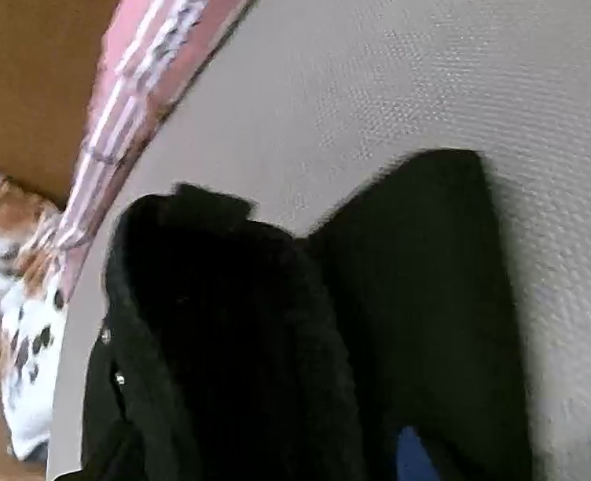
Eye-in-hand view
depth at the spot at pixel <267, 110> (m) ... 0.303
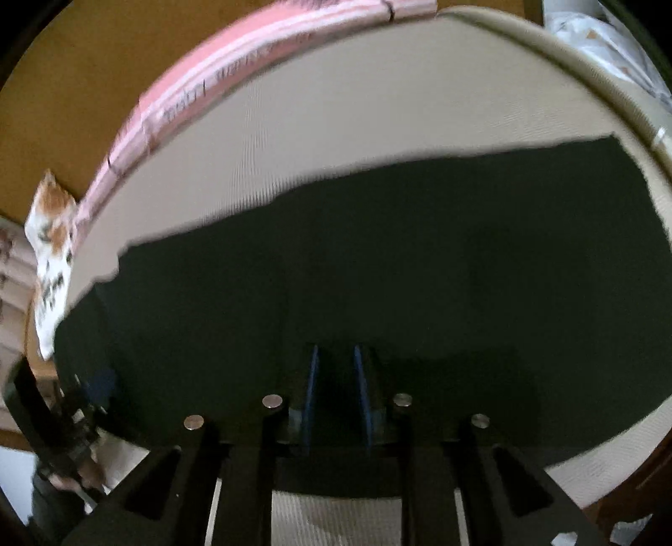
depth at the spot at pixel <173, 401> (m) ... 0.156
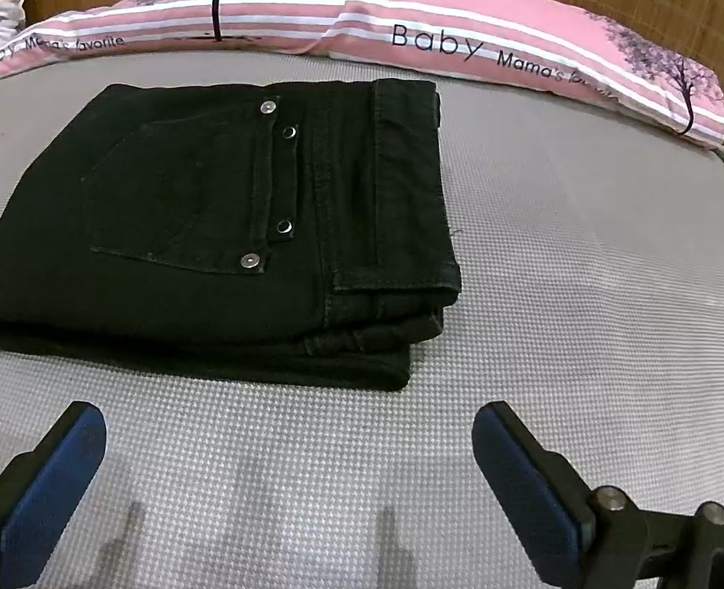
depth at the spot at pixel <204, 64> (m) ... 0.413
